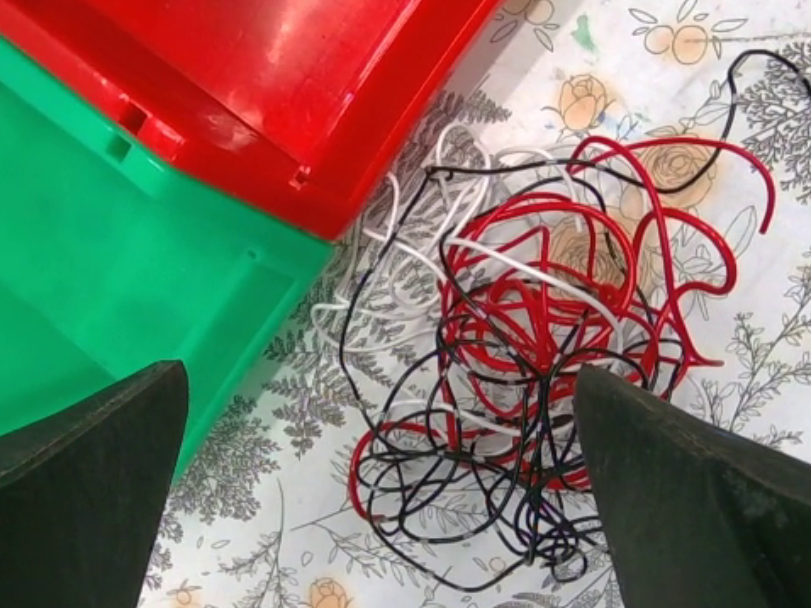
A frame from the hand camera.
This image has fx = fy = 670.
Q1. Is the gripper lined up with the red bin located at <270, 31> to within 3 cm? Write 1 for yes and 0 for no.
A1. 0

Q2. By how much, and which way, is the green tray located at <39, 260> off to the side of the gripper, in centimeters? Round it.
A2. Left: 15 cm

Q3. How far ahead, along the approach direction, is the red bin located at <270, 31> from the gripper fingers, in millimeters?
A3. 157 mm

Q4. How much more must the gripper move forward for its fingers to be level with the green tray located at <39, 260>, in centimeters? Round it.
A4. 11 cm

